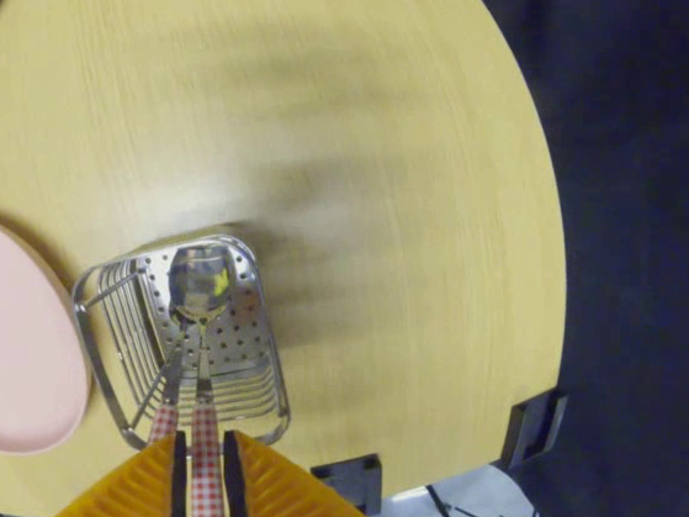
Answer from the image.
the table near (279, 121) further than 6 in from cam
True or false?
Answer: true
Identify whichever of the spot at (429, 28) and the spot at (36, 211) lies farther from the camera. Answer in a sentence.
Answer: My answer is the spot at (429, 28).
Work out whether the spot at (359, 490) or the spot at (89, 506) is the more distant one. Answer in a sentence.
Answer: The spot at (359, 490), it's more distant.
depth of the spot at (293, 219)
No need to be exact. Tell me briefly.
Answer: Roughly 10 in from the viewpoint.
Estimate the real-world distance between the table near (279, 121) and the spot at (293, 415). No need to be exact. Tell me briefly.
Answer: Close to 9 in.
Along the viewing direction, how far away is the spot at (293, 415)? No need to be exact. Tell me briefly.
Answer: 10 in or so.
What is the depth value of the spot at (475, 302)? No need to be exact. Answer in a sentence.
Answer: The camera is 11 in from the spot at (475, 302).
